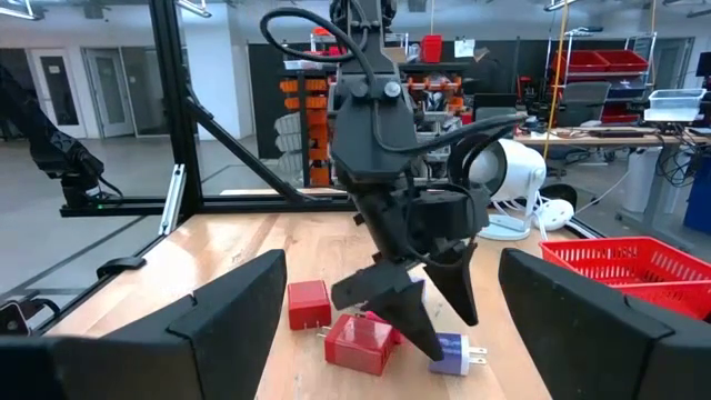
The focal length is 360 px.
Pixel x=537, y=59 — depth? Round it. 448 centimeters
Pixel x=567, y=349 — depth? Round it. 8 centimeters
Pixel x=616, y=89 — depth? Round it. 337 centimeters
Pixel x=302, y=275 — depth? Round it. 49 centimeters
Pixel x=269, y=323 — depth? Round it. 9 centimeters
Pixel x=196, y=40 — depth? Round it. 483 centimeters
